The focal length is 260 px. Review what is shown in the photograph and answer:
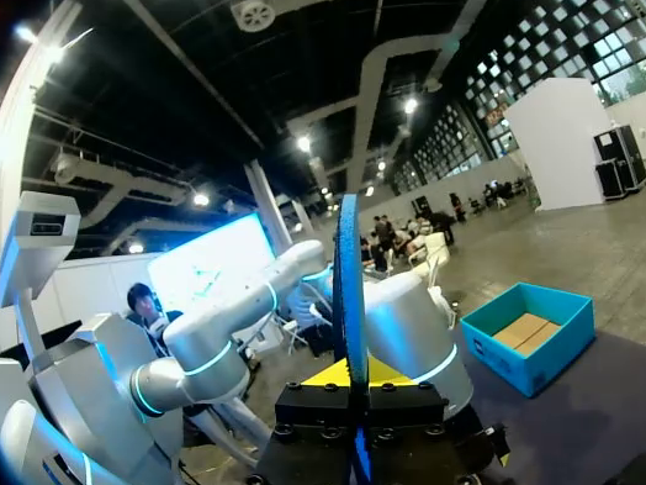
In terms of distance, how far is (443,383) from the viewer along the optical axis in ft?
0.781

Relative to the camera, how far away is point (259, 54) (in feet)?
12.481

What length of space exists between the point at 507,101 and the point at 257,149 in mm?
6458

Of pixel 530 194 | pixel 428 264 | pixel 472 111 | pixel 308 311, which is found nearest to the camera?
pixel 428 264

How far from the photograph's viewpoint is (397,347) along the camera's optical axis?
0.843 ft

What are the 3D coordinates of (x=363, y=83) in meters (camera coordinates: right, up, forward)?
(0.791, 3.742, 5.210)

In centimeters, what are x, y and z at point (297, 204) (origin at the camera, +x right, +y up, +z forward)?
(-70.2, 104.5, 705.2)

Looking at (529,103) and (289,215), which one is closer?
(529,103)

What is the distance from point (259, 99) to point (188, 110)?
1.526 metres

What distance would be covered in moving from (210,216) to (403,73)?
19.752ft

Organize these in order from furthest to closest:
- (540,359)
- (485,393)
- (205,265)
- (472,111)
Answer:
(472,111)
(205,265)
(485,393)
(540,359)

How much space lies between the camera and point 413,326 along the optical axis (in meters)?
0.256

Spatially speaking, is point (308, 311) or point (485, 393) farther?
point (308, 311)

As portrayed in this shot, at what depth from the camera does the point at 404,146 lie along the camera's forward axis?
6.846m

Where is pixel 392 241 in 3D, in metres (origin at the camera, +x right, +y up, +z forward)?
(1.704, 0.040, 6.217)

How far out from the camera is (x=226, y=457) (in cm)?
169.7

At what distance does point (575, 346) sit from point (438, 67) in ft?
22.546

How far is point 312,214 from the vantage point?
7.108 meters

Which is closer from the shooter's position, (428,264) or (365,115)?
(428,264)

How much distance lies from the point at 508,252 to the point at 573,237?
1.249m

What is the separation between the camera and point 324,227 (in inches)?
273.15

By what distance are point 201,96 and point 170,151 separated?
1.333 metres

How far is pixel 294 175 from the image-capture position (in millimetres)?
7001
